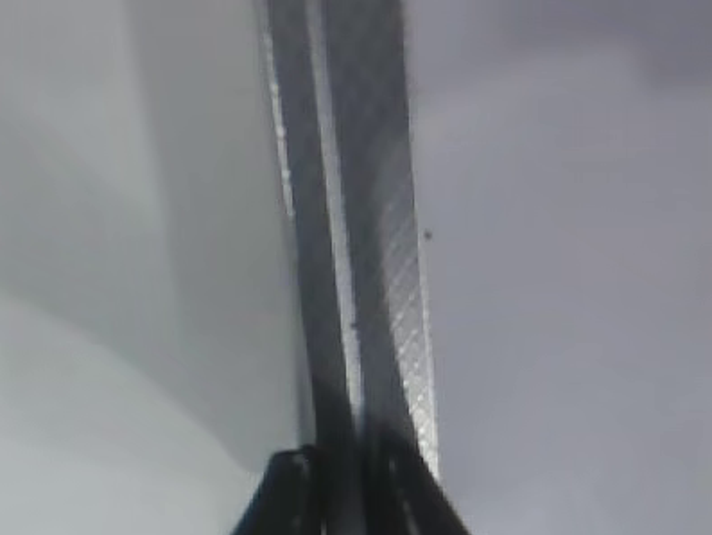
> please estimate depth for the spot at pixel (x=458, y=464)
14 cm
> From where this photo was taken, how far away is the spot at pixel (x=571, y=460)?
14 cm
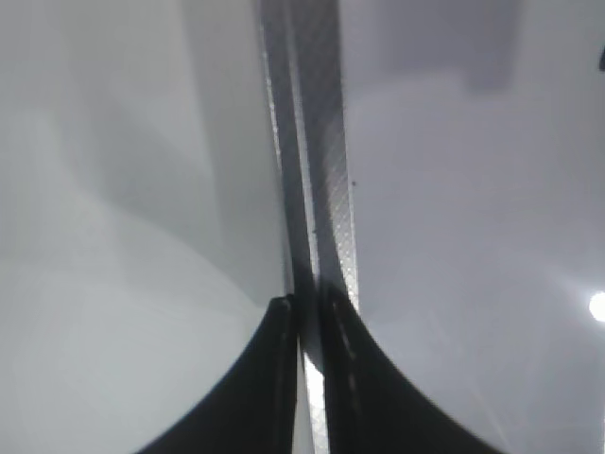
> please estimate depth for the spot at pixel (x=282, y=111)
11 cm
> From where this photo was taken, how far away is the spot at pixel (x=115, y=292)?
14 cm
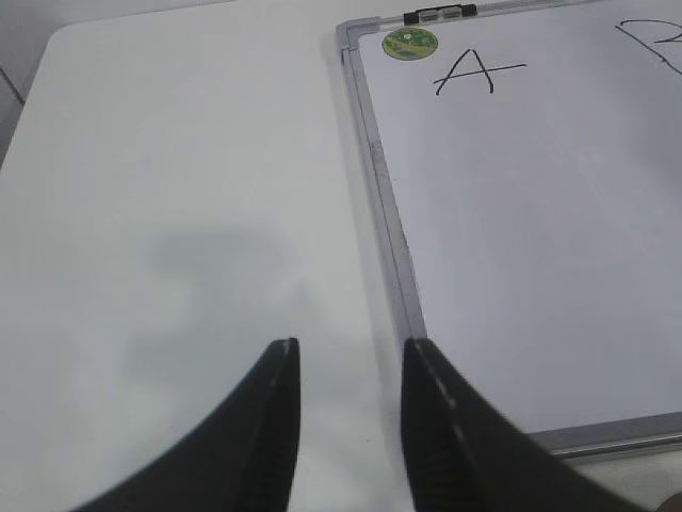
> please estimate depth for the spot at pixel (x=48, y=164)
48 cm
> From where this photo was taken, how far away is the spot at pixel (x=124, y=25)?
63 cm
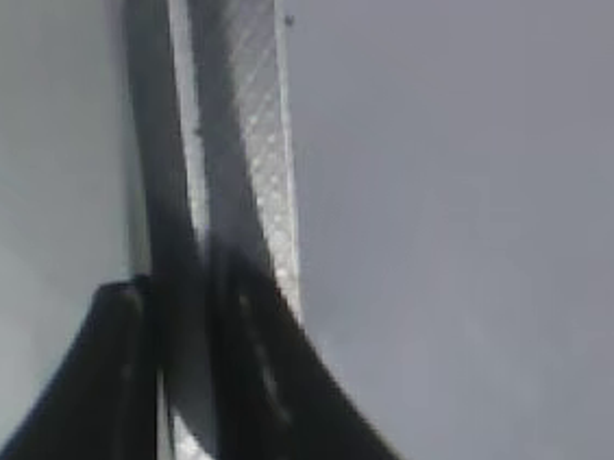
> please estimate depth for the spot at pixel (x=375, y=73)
13 cm
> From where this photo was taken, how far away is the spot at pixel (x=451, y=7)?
13 cm
